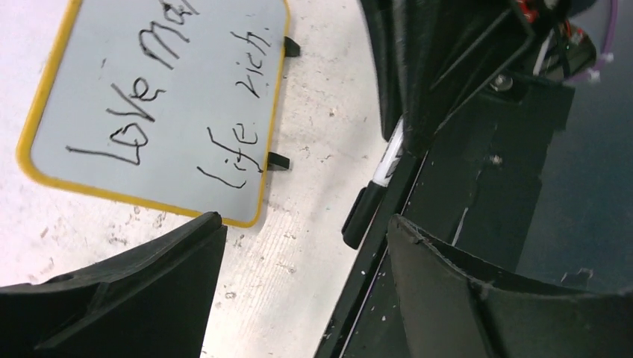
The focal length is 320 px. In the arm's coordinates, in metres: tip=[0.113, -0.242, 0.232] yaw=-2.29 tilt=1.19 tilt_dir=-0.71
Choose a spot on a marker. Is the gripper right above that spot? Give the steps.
Marker: at (370, 197)
Spot straight below the gripper: (313, 258)
Offset right in the image ≈ 0.036 m
Offset up in the image ≈ 0.020 m
Image right, in the arm's axes = (cos(yaw), sin(yaw)) = (cos(-2.29), sin(-2.29)) = (-0.659, -0.752)
Image up, in the arm's axes = (-sin(yaw), cos(yaw)) = (0.752, -0.659)
Move = offset right * image right + offset up * image up = 0.036 * (-0.659, -0.752) + 0.020 * (0.752, -0.659) = (-0.009, -0.040) m
Goal = tip + move = (0.113, -0.242) + (-0.009, -0.040) = (0.104, -0.282) m
Length of the move = sqrt((-0.009)^2 + (-0.040)^2) = 0.041 m
Lined up (within 0.02 m)? 0.041 >= 0.02, so no
